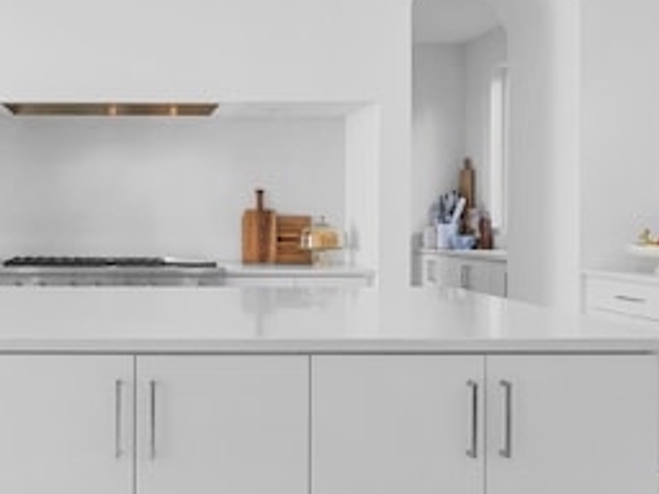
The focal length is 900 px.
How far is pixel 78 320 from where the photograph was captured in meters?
2.07

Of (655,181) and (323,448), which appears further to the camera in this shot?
(655,181)

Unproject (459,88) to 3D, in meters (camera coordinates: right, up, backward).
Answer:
(1.02, 1.31, -7.78)

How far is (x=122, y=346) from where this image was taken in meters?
1.86

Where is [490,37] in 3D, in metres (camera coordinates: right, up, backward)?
(1.18, 1.61, -7.29)

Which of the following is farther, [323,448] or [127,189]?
[127,189]

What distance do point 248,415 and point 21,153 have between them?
3432 millimetres

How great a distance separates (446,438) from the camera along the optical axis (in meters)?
2.04

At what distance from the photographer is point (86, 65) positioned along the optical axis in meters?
4.30

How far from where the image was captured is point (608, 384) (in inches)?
82.9

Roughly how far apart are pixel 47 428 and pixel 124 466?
185mm

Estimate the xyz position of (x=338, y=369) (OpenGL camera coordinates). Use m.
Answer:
(0.01, -0.26, -1.99)

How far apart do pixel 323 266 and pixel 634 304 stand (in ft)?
4.81

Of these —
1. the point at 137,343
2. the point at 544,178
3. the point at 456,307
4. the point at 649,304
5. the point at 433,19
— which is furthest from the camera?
the point at 433,19

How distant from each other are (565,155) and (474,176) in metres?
2.75

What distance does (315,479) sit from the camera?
1.98 metres

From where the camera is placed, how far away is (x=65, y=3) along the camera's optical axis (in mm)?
4260

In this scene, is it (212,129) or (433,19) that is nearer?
(212,129)

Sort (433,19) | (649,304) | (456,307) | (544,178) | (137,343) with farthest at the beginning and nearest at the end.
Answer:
1. (433,19)
2. (544,178)
3. (649,304)
4. (456,307)
5. (137,343)

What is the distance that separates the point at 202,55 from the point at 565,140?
1.86 metres

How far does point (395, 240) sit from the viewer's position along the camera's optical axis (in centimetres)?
463

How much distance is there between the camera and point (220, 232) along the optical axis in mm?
5136

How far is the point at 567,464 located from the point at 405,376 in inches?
15.6
